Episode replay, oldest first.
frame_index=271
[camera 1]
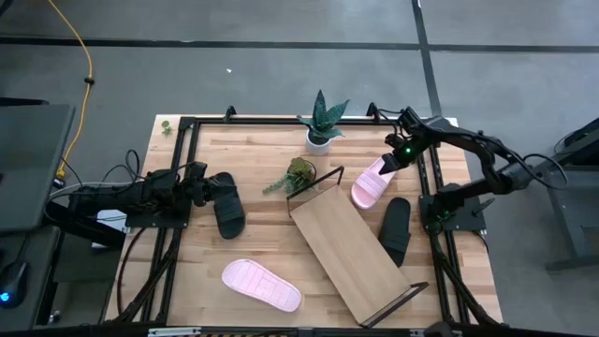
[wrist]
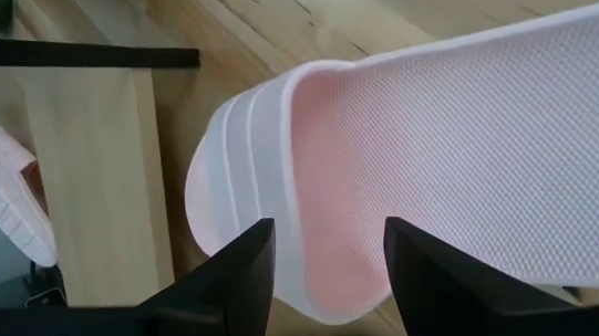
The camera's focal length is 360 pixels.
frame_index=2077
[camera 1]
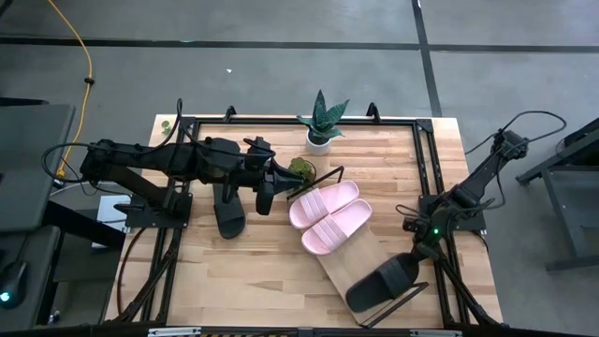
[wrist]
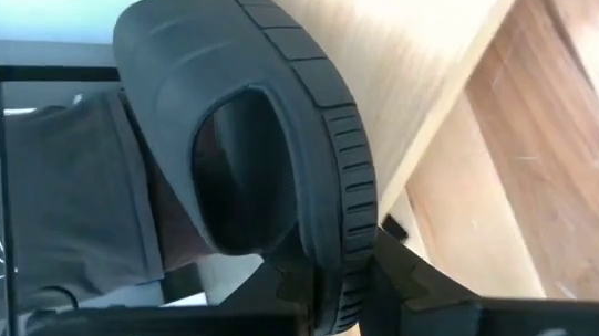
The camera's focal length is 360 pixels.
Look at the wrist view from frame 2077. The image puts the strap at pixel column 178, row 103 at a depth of 10 cm.
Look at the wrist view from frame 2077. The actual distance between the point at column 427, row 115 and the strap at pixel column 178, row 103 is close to 9 cm.
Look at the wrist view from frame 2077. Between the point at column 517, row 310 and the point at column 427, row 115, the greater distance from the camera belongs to the point at column 427, row 115.
